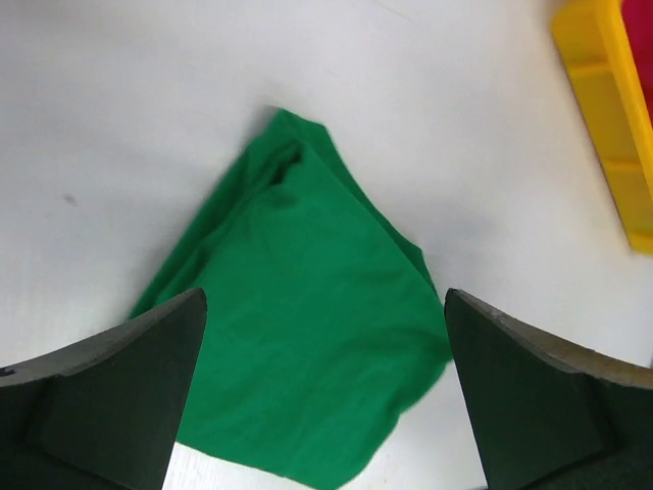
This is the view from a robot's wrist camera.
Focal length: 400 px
To reach the green t-shirt at (307, 347), which way would the yellow tray at (612, 133) need to slide across the image, right or left? -> left
Picture-wise, does getting the green t-shirt at (307, 347) to the yellow tray at (612, 133) require moving it down or up? -> up
